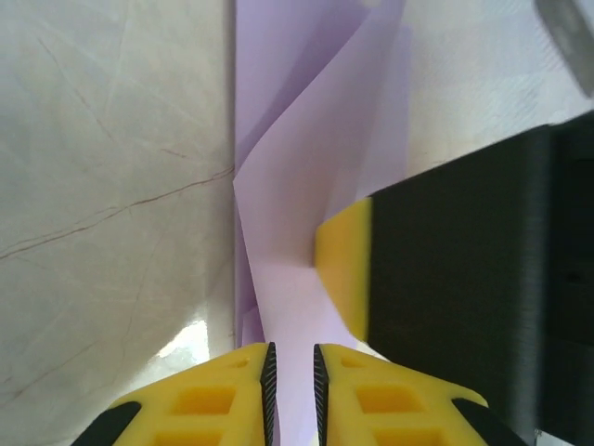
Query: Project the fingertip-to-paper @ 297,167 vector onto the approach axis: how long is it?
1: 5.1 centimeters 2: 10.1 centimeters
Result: 1
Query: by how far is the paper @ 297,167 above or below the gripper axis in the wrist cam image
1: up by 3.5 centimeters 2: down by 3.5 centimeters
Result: 1
